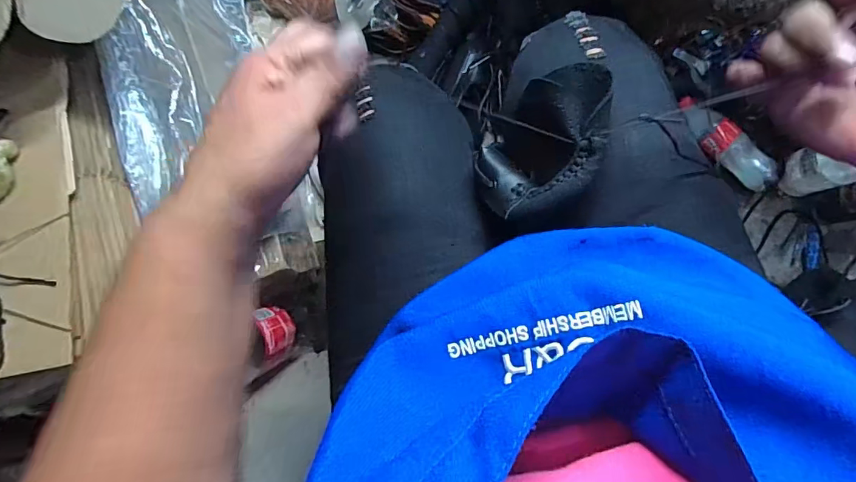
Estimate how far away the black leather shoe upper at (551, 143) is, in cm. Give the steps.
Endpoints: (543, 76), (543, 218)
Real size ≈ 9.9 cm
Apparent size = 218 - 76 = 142 px
Focal length ≈ 460 px
Depth = focal length × real size / apparent size = 460 × 9.9 / 142 = 32.1 cm
